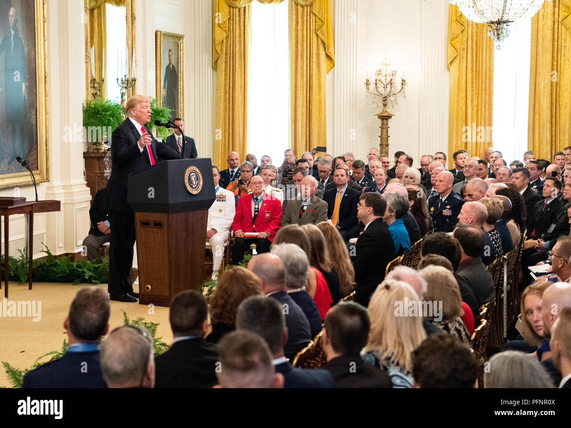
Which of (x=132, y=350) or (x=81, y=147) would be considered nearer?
(x=132, y=350)

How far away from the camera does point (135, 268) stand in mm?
7392

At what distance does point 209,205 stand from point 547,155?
9.45 metres

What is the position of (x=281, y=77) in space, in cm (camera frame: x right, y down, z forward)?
(-10, -303, 1434)

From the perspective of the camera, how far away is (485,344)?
3.83 meters

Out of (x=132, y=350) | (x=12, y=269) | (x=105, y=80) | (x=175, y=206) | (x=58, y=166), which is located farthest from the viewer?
(x=105, y=80)

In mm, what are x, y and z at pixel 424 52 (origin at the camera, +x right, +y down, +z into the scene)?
(2930, -3416, 13630)

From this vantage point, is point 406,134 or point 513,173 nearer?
point 513,173

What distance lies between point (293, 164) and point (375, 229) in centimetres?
587

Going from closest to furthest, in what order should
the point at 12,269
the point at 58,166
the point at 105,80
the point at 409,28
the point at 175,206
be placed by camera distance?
the point at 175,206
the point at 12,269
the point at 58,166
the point at 105,80
the point at 409,28

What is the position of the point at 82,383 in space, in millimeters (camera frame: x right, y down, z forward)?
(-800, 669, 2544)

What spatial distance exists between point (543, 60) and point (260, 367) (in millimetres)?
12759

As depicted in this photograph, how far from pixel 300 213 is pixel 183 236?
8.23 ft

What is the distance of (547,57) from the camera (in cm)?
1299

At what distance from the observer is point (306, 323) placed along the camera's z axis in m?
3.29

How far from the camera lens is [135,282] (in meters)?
7.06

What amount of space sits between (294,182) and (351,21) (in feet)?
22.0

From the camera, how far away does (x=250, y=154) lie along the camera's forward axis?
12423mm

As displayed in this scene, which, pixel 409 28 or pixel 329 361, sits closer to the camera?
pixel 329 361

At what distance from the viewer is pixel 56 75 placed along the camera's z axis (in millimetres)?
8534

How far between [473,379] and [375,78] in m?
12.2

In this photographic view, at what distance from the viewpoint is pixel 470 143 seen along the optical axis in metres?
13.5

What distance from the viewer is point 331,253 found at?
15.3ft
